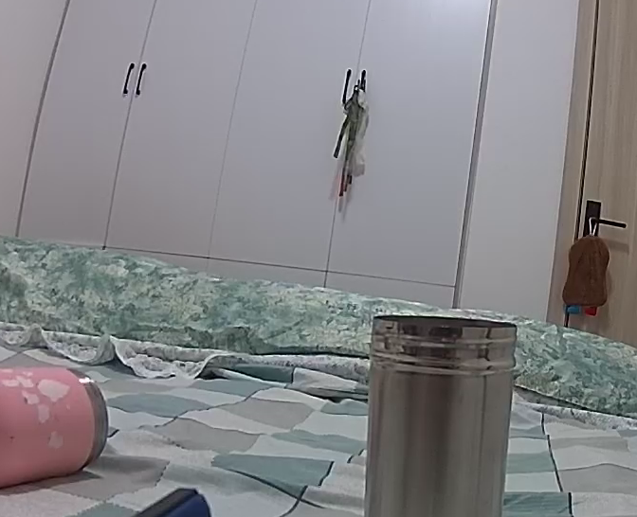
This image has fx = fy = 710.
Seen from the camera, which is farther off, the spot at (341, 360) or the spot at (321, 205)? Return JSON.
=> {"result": "spot at (321, 205)"}
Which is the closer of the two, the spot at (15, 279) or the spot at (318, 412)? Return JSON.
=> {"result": "spot at (318, 412)"}
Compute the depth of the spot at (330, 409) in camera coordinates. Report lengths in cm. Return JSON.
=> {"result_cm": 93}
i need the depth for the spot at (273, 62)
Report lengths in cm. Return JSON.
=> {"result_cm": 252}
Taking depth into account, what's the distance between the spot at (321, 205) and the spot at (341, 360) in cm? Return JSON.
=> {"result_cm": 136}
